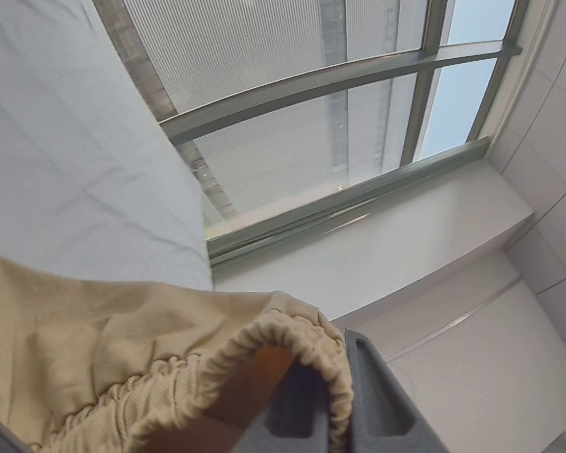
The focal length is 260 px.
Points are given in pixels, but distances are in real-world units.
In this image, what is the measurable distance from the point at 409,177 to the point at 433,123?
51.0 centimetres

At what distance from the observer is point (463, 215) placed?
1.97 meters

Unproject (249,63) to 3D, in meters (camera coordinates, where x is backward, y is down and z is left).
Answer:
(-1.209, -0.823, 0.200)

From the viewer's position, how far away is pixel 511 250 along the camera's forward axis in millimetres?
2254

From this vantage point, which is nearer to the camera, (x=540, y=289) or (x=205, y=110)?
(x=205, y=110)

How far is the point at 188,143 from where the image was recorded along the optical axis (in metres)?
1.39

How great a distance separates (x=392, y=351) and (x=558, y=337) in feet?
6.46

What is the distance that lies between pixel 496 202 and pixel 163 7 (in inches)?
111.53

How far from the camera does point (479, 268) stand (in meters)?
2.40

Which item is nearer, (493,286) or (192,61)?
(192,61)

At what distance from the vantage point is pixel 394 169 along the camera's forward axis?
6.876ft

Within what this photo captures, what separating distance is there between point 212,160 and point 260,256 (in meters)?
0.91

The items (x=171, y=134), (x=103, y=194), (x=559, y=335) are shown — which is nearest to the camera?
(x=103, y=194)

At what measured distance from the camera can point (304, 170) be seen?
1.86 metres

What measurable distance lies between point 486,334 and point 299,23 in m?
3.09

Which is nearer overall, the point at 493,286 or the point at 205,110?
the point at 205,110

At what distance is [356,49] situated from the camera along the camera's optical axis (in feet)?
4.16

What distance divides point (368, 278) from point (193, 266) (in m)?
1.32

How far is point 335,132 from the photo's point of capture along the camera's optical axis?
1.65 meters

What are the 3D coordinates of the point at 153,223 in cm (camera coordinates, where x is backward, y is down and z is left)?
(-88.7, -0.3, 44.6)

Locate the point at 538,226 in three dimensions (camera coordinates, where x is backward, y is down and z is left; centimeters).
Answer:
(-177.5, 6.3, -237.0)

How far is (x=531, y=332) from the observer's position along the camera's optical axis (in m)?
1.95

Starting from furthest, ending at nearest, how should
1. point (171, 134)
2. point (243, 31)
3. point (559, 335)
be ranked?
point (559, 335) > point (171, 134) > point (243, 31)
